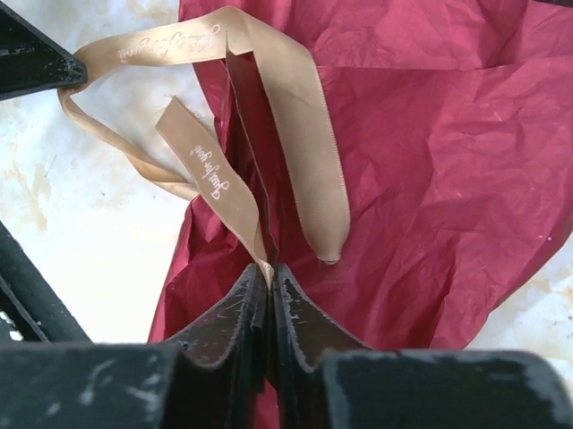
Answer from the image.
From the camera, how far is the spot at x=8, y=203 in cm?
29.1 cm
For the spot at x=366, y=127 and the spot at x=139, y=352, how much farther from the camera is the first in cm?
17.3 cm
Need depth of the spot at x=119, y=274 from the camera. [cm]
27.8 cm
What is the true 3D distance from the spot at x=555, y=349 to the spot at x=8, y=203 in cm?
39.8 cm
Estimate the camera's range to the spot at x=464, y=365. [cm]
3.3 cm
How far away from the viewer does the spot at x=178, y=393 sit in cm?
3.8 cm
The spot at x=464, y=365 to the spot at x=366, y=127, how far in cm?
18.4 cm
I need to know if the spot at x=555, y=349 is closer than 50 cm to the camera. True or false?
true
